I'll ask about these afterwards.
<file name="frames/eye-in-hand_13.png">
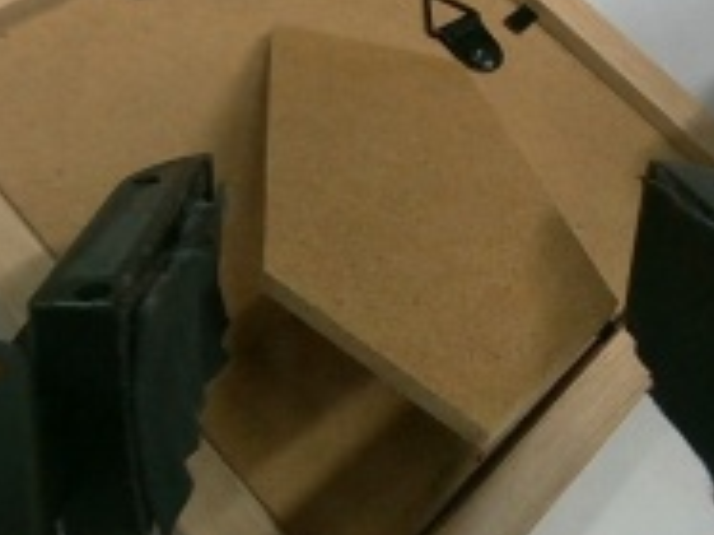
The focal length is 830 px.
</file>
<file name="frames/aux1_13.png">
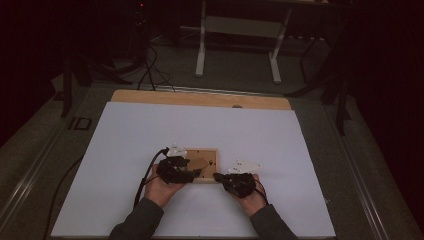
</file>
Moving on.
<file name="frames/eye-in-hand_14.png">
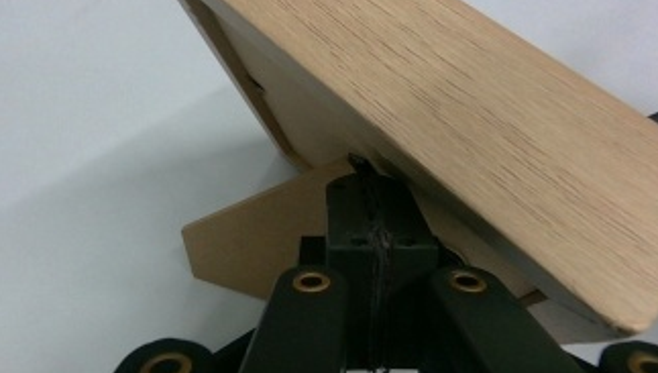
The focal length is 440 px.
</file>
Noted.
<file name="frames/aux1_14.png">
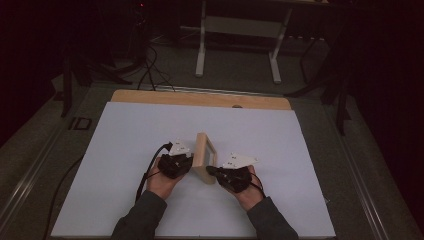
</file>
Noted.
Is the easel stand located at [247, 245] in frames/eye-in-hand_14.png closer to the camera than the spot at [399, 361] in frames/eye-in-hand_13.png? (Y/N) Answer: N
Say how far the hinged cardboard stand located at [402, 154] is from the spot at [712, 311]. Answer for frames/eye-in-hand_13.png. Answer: 4.7 centimeters
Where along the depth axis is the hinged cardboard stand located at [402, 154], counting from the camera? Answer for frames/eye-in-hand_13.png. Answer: 11.4 centimeters
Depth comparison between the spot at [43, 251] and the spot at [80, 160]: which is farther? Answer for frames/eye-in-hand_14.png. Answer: the spot at [80, 160]
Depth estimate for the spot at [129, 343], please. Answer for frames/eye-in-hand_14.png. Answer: 14.7 centimeters
